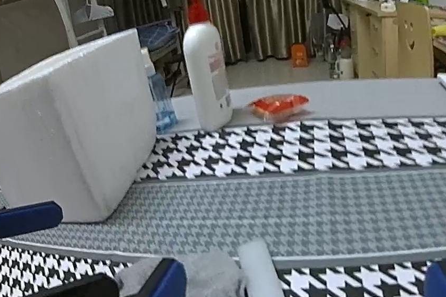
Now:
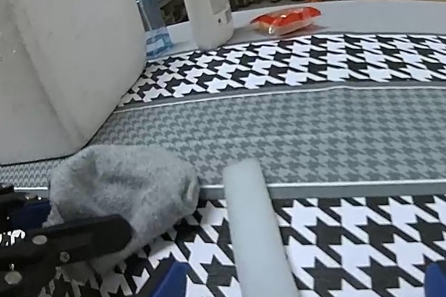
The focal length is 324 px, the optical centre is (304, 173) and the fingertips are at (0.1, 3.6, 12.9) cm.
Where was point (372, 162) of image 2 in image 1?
[349, 240]
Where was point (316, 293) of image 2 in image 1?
out of view
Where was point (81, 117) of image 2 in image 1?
[108, 191]
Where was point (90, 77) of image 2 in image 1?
[115, 156]
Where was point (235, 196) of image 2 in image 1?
[249, 267]
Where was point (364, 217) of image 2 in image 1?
[342, 281]
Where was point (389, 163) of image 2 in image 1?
[362, 240]
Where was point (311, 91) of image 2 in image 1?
[302, 178]
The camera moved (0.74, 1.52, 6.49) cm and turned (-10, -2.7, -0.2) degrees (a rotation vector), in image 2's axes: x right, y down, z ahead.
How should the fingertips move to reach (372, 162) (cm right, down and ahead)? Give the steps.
Same point in image 1: (349, 240)
Lens distortion: too large to triangulate
Depth ≈ 18.3 cm
Right of the camera = (x - centre x) * depth / focal length = (372 - 304) * 18.3 / 324 = 3.8 cm
Down from the camera = (y - centre y) * depth / focal length = (162 - 173) * 18.3 / 324 = -0.6 cm
Offset = (right, down, depth) - fingertips = (3.8, -0.6, 18.3) - (0.1, 3.6, 12.9) = (3.7, -4.2, 5.4) cm
Is that point where the fingertips would close? no
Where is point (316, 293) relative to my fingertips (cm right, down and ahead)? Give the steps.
Same point in image 1: out of view, so can't triangulate
Depth ≈ 12.9 cm
Right of the camera ≈ 0.5 cm
Down from the camera ≈ 5.0 cm
Offset = (right, down, depth) - fingertips = (0.5, 5.0, 12.9) - (0.1, 3.6, 12.9) = (0.4, 1.4, 0.0) cm
Is that point where the fingertips would close? maybe
